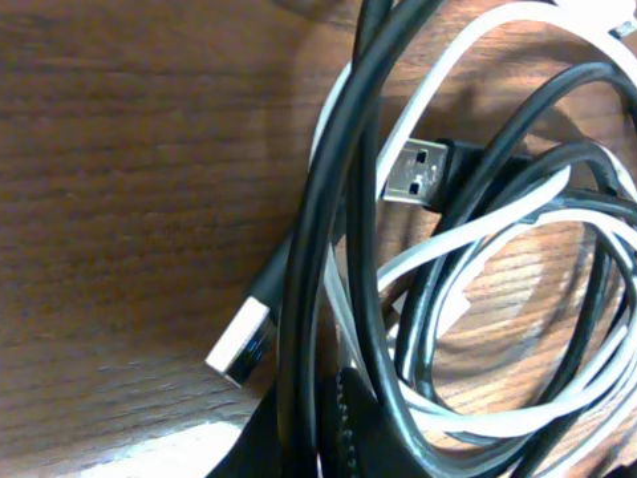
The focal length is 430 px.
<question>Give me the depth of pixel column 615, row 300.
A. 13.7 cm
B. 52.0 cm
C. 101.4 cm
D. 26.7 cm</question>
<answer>A</answer>
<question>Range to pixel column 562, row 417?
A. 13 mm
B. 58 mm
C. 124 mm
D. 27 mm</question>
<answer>C</answer>
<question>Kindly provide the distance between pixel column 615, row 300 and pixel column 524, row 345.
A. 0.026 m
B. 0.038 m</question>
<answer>B</answer>
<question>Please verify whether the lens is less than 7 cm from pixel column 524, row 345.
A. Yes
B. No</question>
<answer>B</answer>
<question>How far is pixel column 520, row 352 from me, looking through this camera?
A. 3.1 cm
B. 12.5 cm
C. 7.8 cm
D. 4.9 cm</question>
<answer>B</answer>
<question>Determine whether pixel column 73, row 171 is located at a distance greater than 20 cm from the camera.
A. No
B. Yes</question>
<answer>A</answer>
